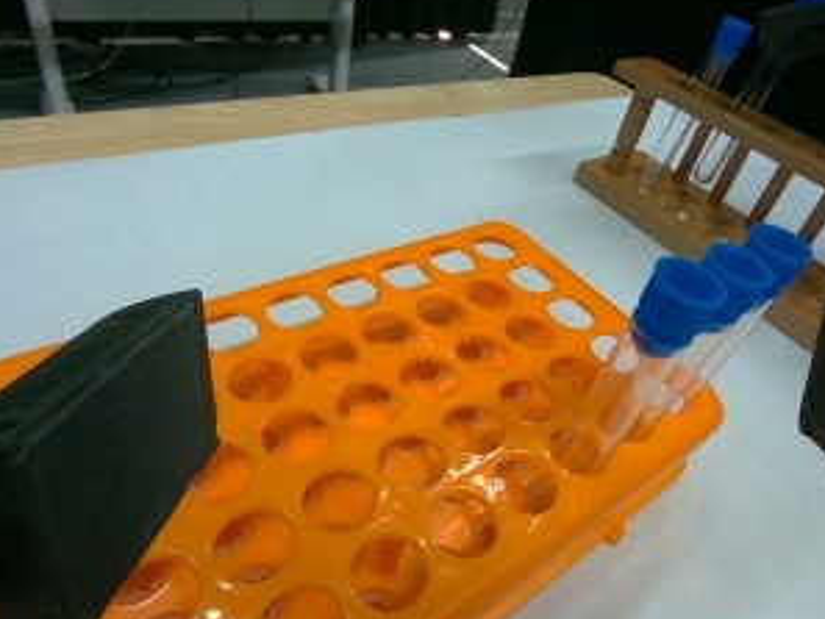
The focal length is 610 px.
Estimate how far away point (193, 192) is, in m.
0.323
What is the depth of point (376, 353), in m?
0.192
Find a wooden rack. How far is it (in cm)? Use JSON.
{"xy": [681, 212], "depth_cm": 38.5}
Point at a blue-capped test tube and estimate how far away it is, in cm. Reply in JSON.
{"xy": [681, 298], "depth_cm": 12.6}
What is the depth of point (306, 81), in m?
1.958
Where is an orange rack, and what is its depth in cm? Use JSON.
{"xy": [381, 506], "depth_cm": 15.2}
